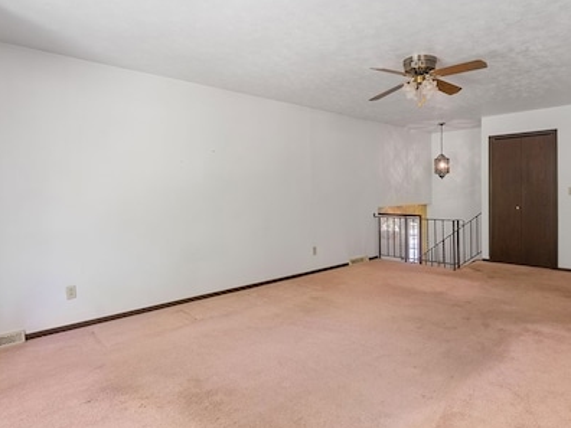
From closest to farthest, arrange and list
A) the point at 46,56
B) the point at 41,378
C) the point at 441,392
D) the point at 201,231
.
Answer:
the point at 441,392 → the point at 41,378 → the point at 46,56 → the point at 201,231

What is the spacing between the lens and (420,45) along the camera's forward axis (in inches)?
119

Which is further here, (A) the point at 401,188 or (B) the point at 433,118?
(A) the point at 401,188

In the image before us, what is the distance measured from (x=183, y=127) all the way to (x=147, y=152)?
52 cm

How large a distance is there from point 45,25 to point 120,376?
2.66 m

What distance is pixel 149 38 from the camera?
3178 mm

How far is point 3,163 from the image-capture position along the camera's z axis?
11.4 ft

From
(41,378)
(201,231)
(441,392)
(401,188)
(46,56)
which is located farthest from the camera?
(401,188)

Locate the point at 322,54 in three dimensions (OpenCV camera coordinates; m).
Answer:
(0.36, -1.49, 3.36)

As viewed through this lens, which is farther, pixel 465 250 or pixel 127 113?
pixel 465 250

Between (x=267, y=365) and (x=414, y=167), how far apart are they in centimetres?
605

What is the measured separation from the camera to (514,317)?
135 inches

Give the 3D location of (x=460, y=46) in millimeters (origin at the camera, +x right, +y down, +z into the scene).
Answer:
(1535, -1462, 3016)

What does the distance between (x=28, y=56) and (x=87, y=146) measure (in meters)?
0.87

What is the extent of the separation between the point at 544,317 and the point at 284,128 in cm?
393

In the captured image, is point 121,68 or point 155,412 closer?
point 155,412

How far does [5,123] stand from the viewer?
11.4ft

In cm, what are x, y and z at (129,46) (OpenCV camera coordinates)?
(-134, -147, 338)

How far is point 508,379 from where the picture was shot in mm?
2329

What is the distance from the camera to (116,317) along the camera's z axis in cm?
404

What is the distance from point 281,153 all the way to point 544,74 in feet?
11.1

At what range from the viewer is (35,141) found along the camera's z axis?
142 inches

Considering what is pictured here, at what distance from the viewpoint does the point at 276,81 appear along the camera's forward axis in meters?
4.30
